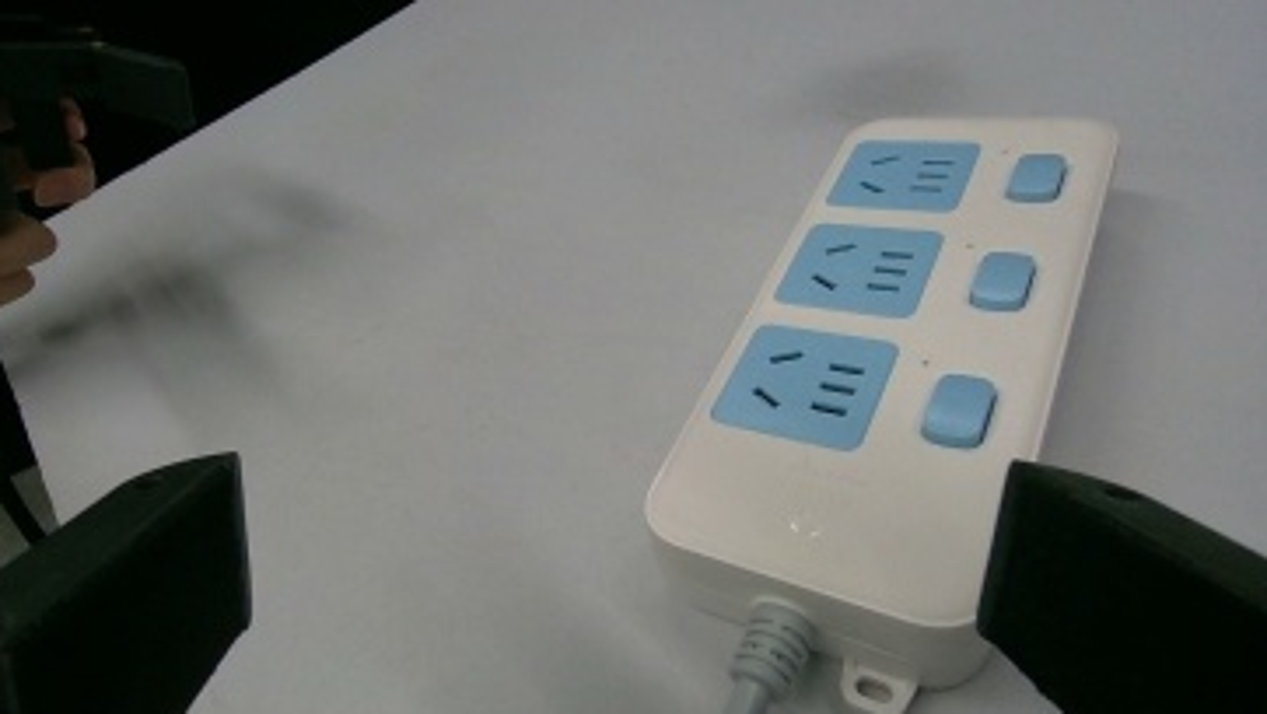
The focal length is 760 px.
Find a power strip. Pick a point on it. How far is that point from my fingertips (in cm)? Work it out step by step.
Where the fingertips would meet: pixel (593, 478), depth ≈ 11.2 cm
Power strip: pixel (862, 383), depth ≈ 16.9 cm
Forward = object depth - fingertip depth = 16.9 - 11.2 = 5.7 cm
Right of the fingertips ≈ 6.5 cm
Down from the fingertips ≈ -1.7 cm
Total distance = sqrt(forward^2 + right^2 + down^2) = sqrt(5.7^2 + 6.5^2 + (-1.7)^2) = 8.8 cm
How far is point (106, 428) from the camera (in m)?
0.32
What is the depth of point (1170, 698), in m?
0.07
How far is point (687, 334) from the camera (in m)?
0.24
